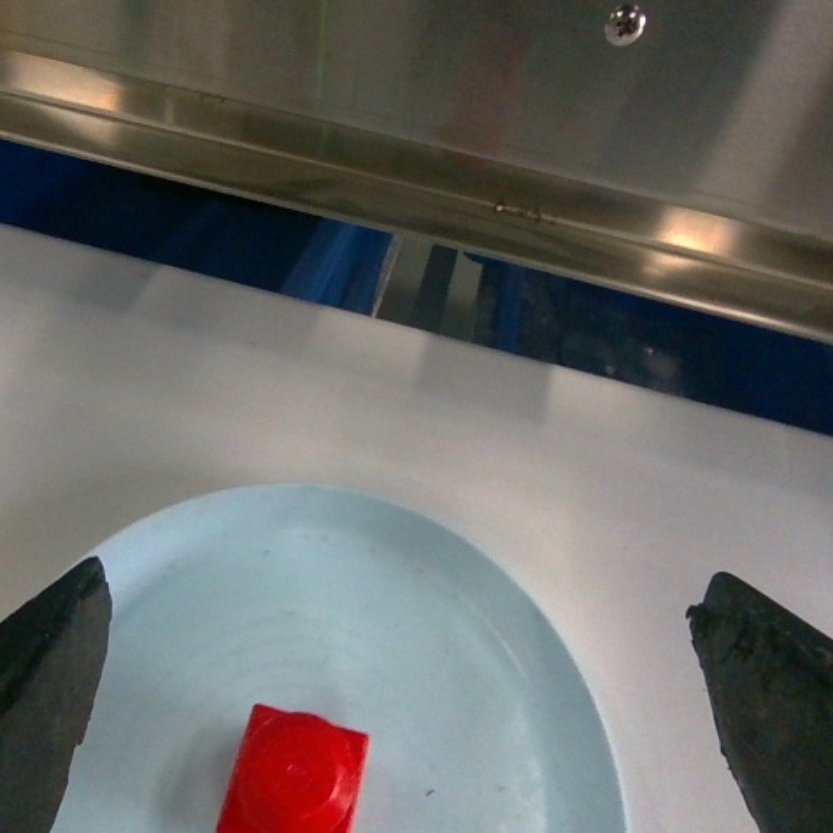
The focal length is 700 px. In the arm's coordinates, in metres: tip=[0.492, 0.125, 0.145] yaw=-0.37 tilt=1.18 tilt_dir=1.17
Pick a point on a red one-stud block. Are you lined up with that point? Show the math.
Red one-stud block: pixel (295, 776)
Spot straight below the gripper: (351, 719)
Offset right in the image ≈ -0.012 m
Offset up in the image ≈ -0.012 m
Image right, in the arm's axes = (cos(yaw), sin(yaw)) = (cos(-0.37), sin(-0.37)) = (0.932, -0.362)
Image up, in the arm's axes = (-sin(yaw), cos(yaw)) = (0.362, 0.932)
Move = offset right · image right + offset up · image up = -0.012 · (0.932, -0.362) + (-0.012) · (0.362, 0.932) = (-0.016, -0.007) m
Target = tip + move = (0.492, 0.125) + (-0.016, -0.007) = (0.476, 0.118) m
Length of the move = √((-0.016)² + (-0.007)²) = 0.017 m
Lined up (within 0.02 m)? 0.017 < 0.02, so yes
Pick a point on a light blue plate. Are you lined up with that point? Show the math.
Light blue plate: pixel (467, 639)
Spot straight below the gripper: (351, 719)
Offset right in the image ≈ 0.042 m
Offset up in the image ≈ 0.040 m
Image right, in the arm's axes = (cos(yaw), sin(yaw)) = (cos(-0.37), sin(-0.37)) = (0.932, -0.362)
Image up, in the arm's axes = (-sin(yaw), cos(yaw)) = (0.362, 0.932)
Move = offset right · image right + offset up · image up = 0.042 · (0.932, -0.362) + 0.040 · (0.362, 0.932) = (0.054, 0.022) m
Target = tip + move = (0.492, 0.125) + (0.054, 0.022) = (0.546, 0.147) m
Length of the move = √(0.054² + 0.022²) = 0.058 m
Lined up (within 0.02 m)? 0.058 ≥ 0.02, so no
